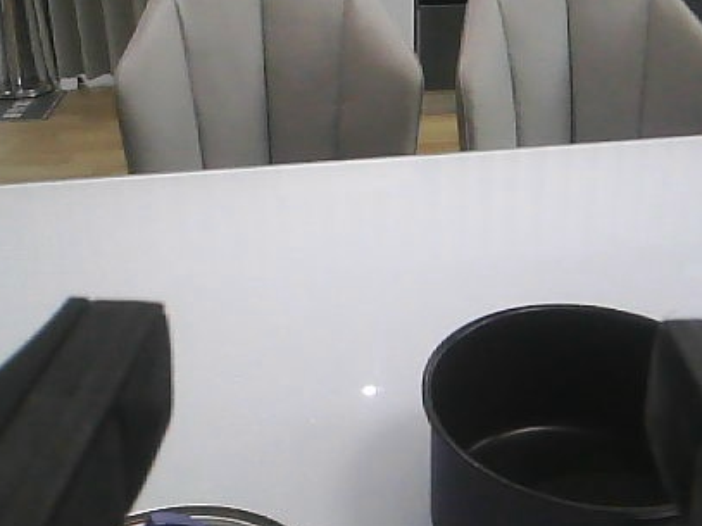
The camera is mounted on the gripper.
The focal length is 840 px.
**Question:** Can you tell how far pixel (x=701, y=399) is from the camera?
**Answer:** 0.09 meters

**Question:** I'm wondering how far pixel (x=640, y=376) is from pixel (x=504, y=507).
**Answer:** 0.15 meters

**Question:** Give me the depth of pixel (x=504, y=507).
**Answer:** 0.38 meters

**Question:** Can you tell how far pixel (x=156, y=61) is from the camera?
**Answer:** 1.28 meters

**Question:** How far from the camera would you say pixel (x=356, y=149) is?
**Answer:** 1.38 meters

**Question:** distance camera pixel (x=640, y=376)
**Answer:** 0.49 meters

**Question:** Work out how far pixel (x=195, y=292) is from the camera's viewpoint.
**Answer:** 0.71 meters

